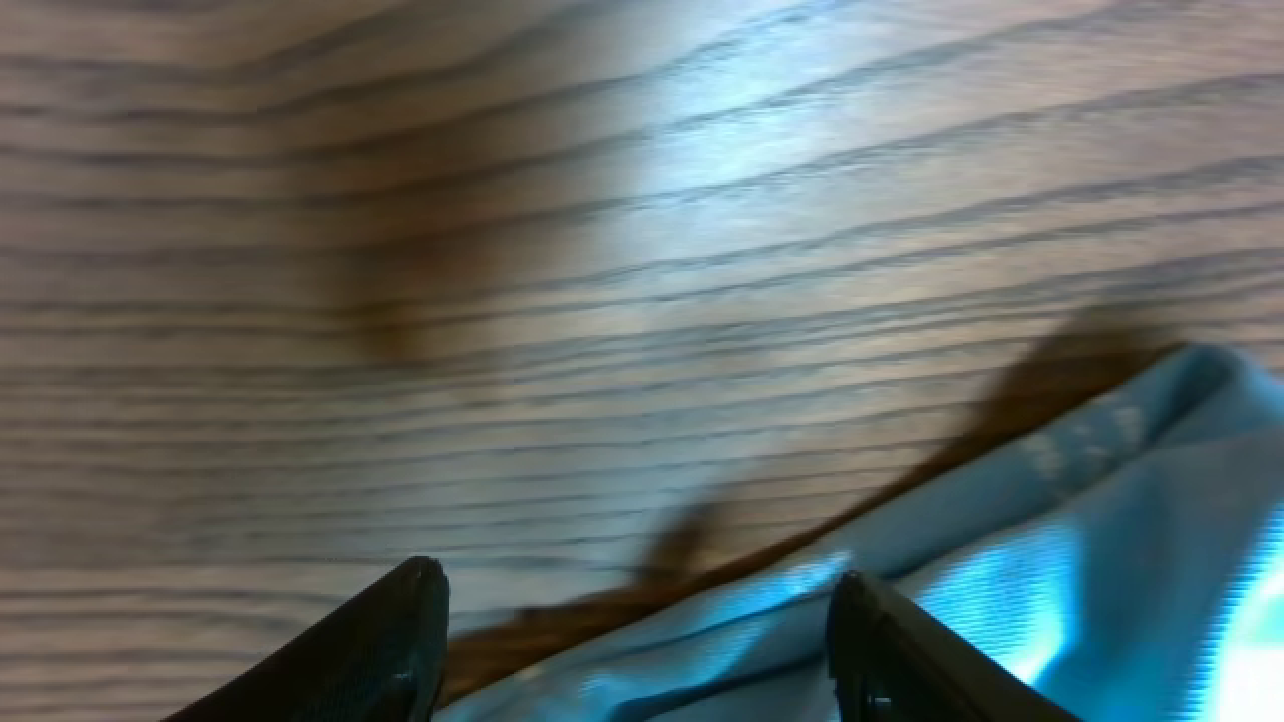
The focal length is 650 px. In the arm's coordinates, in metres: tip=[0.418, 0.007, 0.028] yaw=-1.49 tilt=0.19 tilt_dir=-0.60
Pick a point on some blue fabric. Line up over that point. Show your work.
Blue fabric: pixel (1086, 550)
Where the gripper would land: (618, 478)
Error right in the picture ≈ 0.087 m
Error up in the picture ≈ -0.009 m
Picture right, in the arm's axes = (cos(yaw), sin(yaw)) = (cos(-1.49), sin(-1.49)) = (0.081, -0.997)
Picture up, in the arm's axes = (-sin(yaw), cos(yaw)) = (0.997, 0.081)
Move = error right · picture right + error up · picture up = 0.087 · (0.081, -0.997) + (-0.009) · (0.997, 0.081) = (-0.002, -0.087) m
Target = tip + move = (0.418, 0.007) + (-0.002, -0.087) = (0.416, -0.080) m
Distance to move = √((-0.002)² + (-0.087)²) = 0.087 m
Lined up before moving (within 0.02 m)? 0.087 ≥ 0.02, so no
